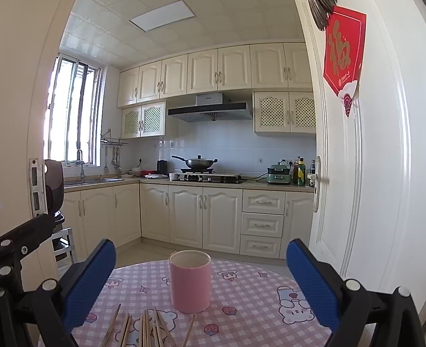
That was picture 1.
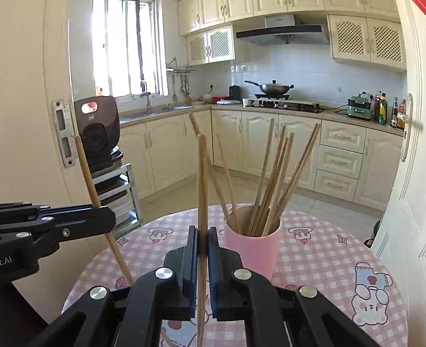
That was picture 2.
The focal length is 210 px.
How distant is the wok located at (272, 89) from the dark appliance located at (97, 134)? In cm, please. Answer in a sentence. The segment joining the dark appliance located at (97, 134) and the wok located at (272, 89) has a length of 174 centimeters.
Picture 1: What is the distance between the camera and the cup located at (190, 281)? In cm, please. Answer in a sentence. From where the picture was taken, the cup located at (190, 281) is about 34 centimeters away.
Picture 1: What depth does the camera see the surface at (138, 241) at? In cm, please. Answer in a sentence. From the lens, the surface at (138, 241) is about 232 centimeters away.
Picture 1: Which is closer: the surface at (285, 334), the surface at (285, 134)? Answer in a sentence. Of the surface at (285, 334) and the surface at (285, 134), the shallower in depth is the surface at (285, 334).
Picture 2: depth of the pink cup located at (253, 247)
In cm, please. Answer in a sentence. Seen from the camera, the pink cup located at (253, 247) lies at a depth of 25 centimeters.
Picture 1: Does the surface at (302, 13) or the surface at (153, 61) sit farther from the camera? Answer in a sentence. Between the surface at (302, 13) and the surface at (153, 61), the one lying at greater depth is the surface at (153, 61).
